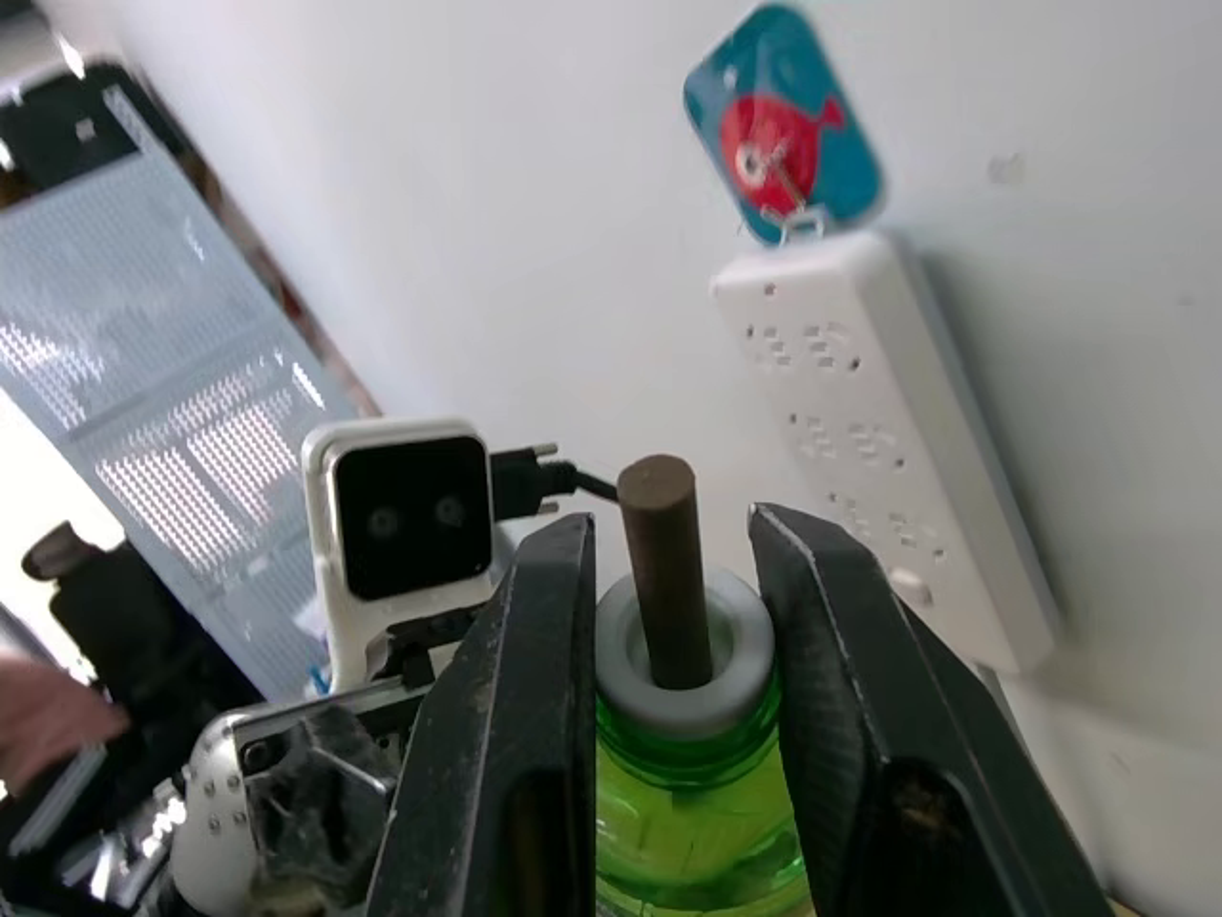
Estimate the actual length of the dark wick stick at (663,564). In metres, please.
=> 0.026 m
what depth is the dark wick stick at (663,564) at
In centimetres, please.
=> 7.8 cm
